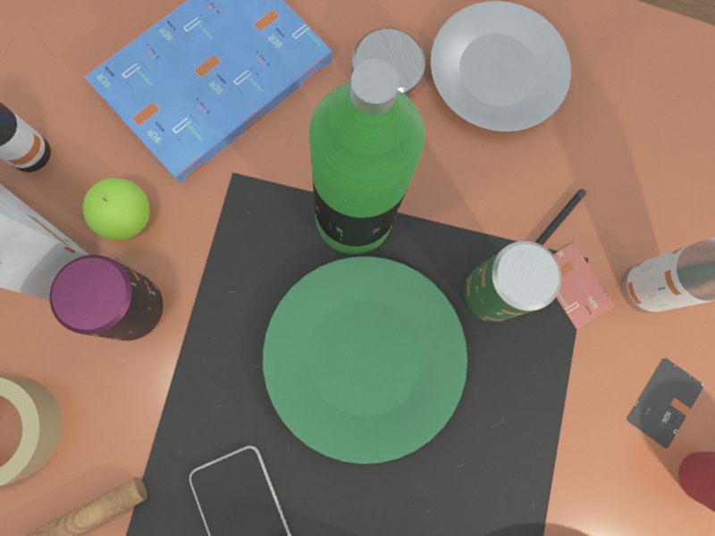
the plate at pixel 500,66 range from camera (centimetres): 70.2
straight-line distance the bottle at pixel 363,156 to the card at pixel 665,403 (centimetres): 47.3
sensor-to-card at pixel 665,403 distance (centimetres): 63.9
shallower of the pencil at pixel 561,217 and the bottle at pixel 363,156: bottle
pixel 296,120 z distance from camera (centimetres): 68.1
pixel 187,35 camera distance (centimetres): 67.0
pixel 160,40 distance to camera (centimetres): 66.7
